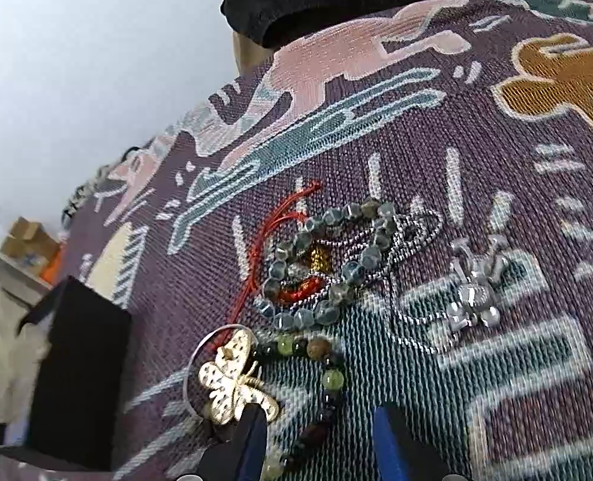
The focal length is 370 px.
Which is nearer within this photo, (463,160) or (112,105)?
(463,160)

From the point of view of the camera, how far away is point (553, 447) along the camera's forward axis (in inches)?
3.09

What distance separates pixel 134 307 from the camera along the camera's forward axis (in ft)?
0.838

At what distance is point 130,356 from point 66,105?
1861 millimetres

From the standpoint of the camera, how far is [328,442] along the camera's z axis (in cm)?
11.9

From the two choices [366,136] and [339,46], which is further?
[339,46]

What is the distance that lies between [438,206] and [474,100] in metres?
0.090

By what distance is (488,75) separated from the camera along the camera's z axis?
206 mm

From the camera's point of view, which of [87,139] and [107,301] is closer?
[107,301]

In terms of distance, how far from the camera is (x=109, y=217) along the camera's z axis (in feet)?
1.379

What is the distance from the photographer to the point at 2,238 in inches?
81.47

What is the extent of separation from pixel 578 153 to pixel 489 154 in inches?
1.86

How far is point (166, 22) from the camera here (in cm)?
133.0

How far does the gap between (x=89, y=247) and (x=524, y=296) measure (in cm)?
44.6

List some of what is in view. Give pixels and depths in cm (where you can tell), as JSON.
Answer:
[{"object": "gold dragonfly pendant", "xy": [235, 376], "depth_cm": 15.3}, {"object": "patterned worktop", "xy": [579, 386], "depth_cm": 8.5}, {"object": "dark bead bracelet", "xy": [316, 428]}]

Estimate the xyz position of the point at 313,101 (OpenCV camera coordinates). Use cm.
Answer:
(1.3, -12.0, 30.0)

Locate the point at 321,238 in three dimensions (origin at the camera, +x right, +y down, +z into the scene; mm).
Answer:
(12, -1, 181)

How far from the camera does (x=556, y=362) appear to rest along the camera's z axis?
0.310 feet
